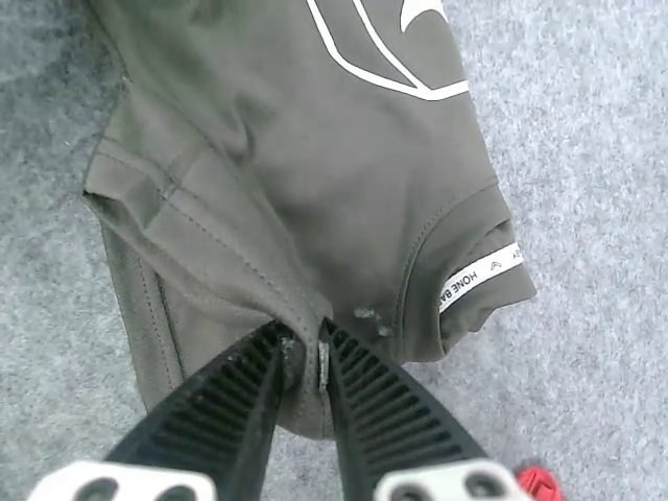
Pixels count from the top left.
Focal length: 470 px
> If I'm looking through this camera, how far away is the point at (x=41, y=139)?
18.1 cm or so.
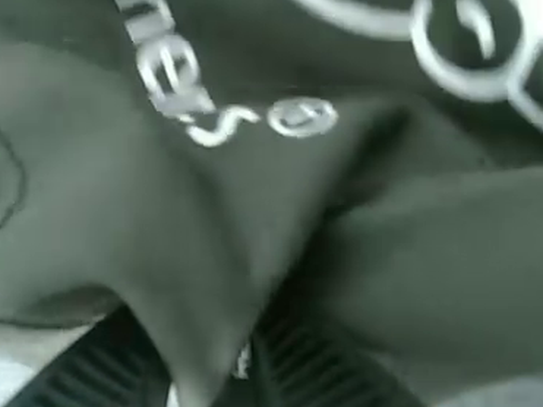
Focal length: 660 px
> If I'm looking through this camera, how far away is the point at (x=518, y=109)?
15.1 cm or so.
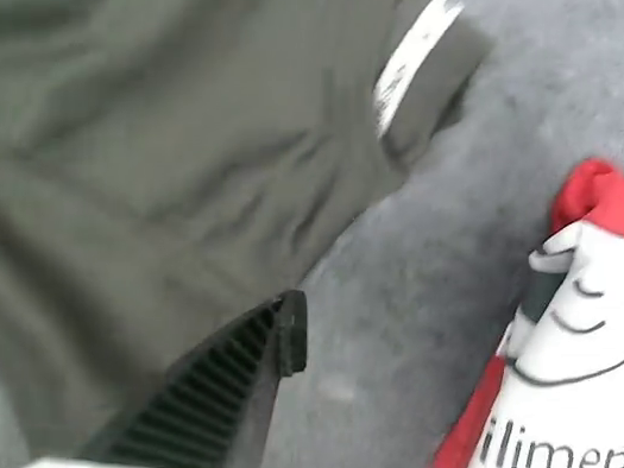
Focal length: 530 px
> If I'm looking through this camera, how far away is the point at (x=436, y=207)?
22.8 cm or so.
